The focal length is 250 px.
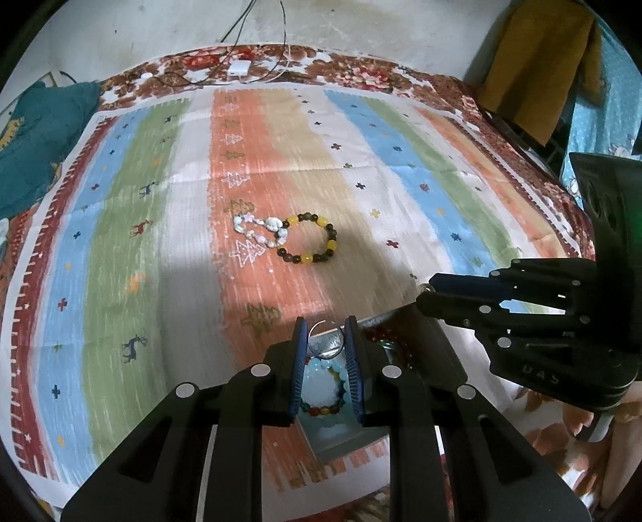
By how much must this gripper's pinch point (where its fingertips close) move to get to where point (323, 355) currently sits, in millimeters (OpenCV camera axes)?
(-1, 49, 89)

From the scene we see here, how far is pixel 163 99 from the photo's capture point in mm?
462

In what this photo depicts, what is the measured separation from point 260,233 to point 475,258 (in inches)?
13.08

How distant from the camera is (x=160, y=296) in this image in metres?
0.22

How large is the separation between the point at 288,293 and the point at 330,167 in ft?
0.80

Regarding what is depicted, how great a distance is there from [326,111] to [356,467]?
2.200ft

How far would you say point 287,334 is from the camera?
0.24 meters

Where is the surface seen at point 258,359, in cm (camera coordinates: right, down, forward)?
(-6.3, 8.9, 21.6)

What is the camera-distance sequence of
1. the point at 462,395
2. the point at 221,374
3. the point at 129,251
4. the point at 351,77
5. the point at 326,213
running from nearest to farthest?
the point at 462,395
the point at 221,374
the point at 129,251
the point at 326,213
the point at 351,77

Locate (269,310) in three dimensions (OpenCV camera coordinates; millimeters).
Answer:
(-57, 46, 246)

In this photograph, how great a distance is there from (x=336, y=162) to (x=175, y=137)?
325 mm

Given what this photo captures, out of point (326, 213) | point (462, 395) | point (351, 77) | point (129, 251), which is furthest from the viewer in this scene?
point (351, 77)

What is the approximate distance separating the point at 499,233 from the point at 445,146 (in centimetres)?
32.0

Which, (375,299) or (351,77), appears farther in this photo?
(351,77)

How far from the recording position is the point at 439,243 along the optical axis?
349mm

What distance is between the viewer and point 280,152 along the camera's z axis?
397 mm

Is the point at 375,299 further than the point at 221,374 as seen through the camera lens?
Yes

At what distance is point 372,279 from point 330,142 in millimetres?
302

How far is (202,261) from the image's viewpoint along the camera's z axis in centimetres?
25.7

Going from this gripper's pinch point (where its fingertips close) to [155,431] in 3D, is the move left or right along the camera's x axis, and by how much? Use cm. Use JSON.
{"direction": "left", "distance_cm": 4.8}

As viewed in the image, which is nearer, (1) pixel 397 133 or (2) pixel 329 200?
(2) pixel 329 200

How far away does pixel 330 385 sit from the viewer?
212 mm

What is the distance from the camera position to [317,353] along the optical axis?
21.3 cm

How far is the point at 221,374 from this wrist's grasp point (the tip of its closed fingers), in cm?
13.4

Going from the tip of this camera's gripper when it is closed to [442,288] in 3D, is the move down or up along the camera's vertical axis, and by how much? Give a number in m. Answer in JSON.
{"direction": "up", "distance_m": 0.019}

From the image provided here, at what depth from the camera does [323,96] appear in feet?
1.91

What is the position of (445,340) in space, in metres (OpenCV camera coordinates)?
(0.104, 0.066, 0.190)
